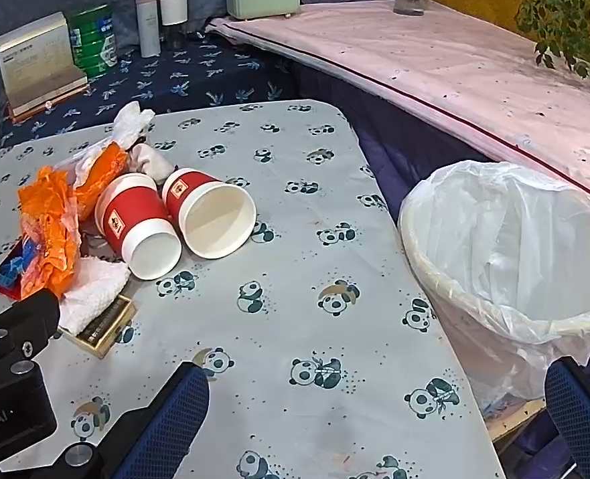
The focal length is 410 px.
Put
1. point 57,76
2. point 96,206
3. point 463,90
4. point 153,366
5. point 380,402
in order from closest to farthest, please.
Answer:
1. point 380,402
2. point 153,366
3. point 96,206
4. point 463,90
5. point 57,76

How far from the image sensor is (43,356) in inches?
11.79

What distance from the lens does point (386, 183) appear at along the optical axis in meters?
0.928

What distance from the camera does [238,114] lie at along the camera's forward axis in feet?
2.019

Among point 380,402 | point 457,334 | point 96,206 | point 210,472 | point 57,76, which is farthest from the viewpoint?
point 57,76

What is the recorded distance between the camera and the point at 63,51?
2.962 feet

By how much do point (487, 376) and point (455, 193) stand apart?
218mm

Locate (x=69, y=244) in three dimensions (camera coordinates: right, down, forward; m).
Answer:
(-0.196, 0.003, 0.319)

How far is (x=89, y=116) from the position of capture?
0.756 meters

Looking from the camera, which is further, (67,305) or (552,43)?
(552,43)

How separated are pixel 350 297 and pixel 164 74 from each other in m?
0.817

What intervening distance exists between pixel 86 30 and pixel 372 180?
0.905m

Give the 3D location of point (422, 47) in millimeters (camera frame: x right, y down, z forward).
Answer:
(258, -421, 802)

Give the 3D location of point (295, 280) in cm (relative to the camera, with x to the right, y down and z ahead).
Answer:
(0.0, 3.4, 34.7)

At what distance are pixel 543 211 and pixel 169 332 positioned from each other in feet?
1.399

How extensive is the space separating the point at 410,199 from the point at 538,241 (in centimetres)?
19.6

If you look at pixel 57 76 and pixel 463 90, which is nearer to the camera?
pixel 463 90

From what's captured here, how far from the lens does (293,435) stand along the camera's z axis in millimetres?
246

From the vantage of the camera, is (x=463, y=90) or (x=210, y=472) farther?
(x=463, y=90)

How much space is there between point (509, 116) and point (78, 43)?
40.47 inches

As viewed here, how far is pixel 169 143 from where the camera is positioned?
1.825ft

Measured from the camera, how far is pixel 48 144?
620 millimetres

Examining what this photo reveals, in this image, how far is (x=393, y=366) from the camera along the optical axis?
277 millimetres
